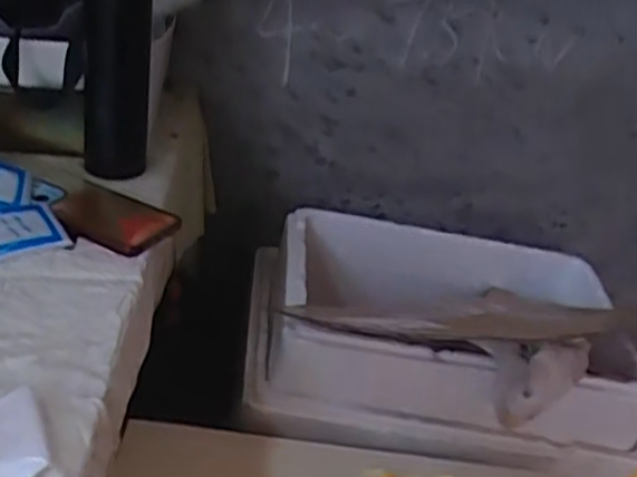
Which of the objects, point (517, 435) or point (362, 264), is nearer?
point (517, 435)

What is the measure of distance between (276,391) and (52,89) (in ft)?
1.275

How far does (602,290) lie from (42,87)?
791 millimetres

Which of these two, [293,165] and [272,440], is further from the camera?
[293,165]

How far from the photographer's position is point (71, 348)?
54.6cm

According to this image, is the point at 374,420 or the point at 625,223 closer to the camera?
the point at 374,420

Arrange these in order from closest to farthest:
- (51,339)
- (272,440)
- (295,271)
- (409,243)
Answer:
1. (51,339)
2. (272,440)
3. (295,271)
4. (409,243)

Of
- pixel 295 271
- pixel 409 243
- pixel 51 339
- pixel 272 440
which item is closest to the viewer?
pixel 51 339

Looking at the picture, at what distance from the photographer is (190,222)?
1050mm

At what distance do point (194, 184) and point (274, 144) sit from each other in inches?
4.59

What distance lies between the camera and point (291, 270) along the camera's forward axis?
0.928 m

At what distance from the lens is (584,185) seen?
1040 mm

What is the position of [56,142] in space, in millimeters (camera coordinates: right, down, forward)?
(-265, -98, 791)

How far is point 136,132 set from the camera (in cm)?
79.3

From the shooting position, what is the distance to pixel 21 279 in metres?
0.610

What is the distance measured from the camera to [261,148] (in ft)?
3.344

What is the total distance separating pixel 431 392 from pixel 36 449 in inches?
19.66

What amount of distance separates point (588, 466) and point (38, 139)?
672 mm

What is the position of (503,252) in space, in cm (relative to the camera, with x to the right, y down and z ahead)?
(23.8, 1.8, 103.3)

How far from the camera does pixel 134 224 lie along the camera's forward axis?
0.694 metres

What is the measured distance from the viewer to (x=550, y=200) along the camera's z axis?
3.466 ft

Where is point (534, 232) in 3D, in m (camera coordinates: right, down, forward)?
(0.292, -0.008, 1.089)

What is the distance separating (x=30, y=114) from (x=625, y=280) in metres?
0.816
